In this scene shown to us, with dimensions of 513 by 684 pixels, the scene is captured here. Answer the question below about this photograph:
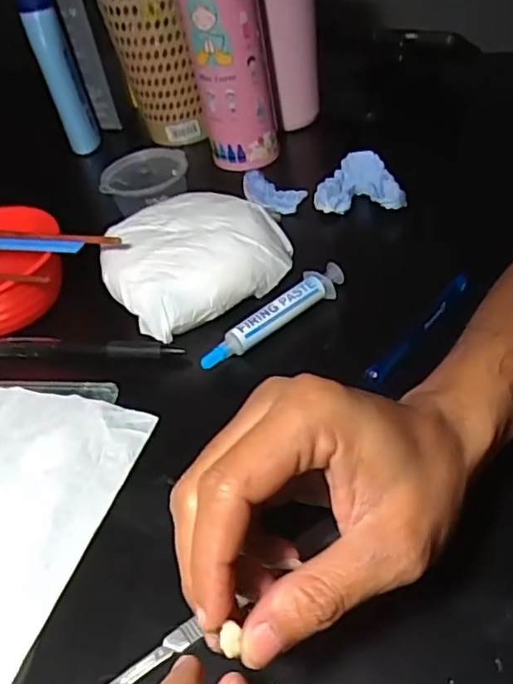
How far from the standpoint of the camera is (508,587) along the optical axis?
24.9 centimetres

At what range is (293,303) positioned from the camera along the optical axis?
401 millimetres

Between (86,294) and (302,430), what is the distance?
35.1 centimetres

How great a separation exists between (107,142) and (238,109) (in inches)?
7.62

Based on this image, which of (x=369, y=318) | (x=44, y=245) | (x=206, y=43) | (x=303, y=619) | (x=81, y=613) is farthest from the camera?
(x=369, y=318)

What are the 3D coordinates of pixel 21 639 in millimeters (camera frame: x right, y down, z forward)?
(-105, 134, 275)

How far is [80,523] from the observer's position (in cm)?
31.5

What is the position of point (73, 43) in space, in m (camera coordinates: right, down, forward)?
(-0.169, -0.277, 0.636)

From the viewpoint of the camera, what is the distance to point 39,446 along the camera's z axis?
0.349 metres

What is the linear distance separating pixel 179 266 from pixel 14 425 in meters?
0.139

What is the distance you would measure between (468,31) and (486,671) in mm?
1009

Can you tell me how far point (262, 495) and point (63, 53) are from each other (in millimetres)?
553

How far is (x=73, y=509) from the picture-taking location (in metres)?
0.321

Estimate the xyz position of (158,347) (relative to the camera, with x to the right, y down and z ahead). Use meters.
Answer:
(-0.061, 0.005, 0.401)

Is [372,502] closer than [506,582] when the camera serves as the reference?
Yes

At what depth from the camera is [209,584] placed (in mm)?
194

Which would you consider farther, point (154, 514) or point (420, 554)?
point (154, 514)

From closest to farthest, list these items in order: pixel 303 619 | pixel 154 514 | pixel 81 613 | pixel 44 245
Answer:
pixel 303 619
pixel 81 613
pixel 154 514
pixel 44 245

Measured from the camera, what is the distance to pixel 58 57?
61.5 centimetres

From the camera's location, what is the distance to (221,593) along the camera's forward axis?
194mm

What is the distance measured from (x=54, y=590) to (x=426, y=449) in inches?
7.41

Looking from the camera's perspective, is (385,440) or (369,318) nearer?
(385,440)

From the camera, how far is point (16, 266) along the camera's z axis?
0.467 metres
